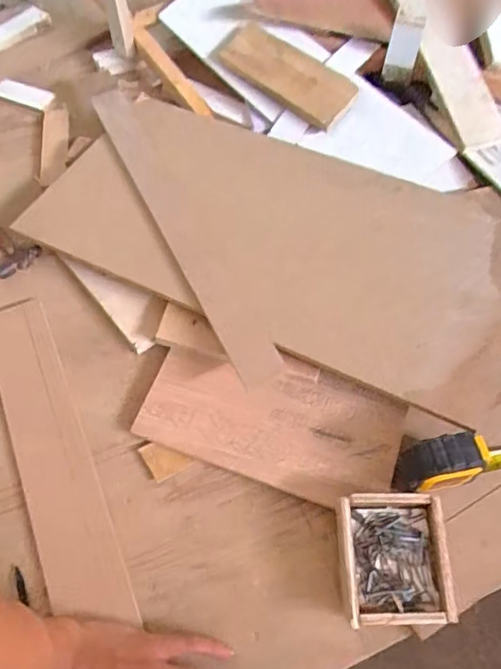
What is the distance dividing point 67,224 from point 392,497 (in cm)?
53.8

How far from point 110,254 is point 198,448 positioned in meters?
0.294

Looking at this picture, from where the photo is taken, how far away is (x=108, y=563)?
1.700ft

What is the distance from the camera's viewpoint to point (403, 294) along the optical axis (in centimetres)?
62.2

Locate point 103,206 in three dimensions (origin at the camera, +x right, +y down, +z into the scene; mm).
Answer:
(-196, -171, 700)

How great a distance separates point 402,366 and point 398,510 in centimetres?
14.6

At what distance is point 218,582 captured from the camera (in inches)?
20.07

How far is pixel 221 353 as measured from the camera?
1.975 ft

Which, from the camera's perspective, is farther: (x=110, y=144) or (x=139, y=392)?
(x=110, y=144)

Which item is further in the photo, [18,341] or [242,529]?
[18,341]

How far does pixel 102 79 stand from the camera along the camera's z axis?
0.816 metres

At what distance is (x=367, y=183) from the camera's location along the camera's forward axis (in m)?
0.710

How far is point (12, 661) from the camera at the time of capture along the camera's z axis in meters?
0.347

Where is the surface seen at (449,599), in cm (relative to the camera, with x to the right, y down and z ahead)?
(17.6, 23.5, 46.4)

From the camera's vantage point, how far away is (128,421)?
0.583 meters

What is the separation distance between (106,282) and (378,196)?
1.221ft

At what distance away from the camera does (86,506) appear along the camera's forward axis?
546 millimetres

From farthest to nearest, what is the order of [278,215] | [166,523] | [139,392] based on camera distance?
[278,215] → [139,392] → [166,523]

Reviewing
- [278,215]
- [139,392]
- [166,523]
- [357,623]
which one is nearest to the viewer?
[357,623]

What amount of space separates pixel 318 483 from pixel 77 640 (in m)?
0.261

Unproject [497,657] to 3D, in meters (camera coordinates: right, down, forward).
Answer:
(0.523, 0.683, 1.108)

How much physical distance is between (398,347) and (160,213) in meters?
0.352

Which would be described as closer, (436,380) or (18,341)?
(436,380)
